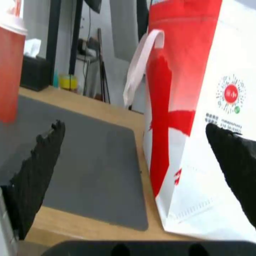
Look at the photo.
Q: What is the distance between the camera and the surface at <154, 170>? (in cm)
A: 31.6
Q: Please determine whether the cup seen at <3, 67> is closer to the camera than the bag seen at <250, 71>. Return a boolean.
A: False
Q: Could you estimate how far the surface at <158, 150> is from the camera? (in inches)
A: 12.0
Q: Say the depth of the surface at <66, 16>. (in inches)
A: 44.0
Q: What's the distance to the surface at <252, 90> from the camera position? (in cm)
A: 25.0
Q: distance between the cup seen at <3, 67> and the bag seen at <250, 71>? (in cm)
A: 47.1
